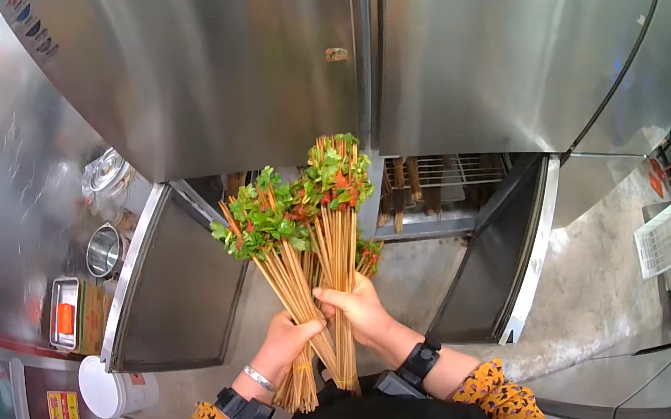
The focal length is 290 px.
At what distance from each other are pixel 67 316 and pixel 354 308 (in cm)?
157.7

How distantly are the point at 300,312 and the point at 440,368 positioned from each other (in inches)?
8.29

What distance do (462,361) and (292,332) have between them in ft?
0.767

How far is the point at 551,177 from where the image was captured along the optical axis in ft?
2.007

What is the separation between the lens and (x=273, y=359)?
1.108 ft

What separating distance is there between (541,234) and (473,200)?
75.3 cm

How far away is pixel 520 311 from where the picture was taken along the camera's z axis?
1.588 feet

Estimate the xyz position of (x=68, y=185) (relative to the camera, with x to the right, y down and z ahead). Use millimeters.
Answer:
(-1706, -159, 1235)

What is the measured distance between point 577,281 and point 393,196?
4.246 feet

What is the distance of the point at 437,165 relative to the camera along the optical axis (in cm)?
113.9

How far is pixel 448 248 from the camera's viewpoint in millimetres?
1445

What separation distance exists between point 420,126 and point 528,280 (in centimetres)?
70.0

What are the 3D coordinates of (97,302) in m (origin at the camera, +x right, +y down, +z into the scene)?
(-1.309, 0.523, 1.120)

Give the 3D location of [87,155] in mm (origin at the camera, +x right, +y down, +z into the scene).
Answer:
(-1622, -360, 1338)

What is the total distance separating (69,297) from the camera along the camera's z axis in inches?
38.59

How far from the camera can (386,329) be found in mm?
345

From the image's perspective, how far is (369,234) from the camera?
1135mm

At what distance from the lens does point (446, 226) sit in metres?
1.300
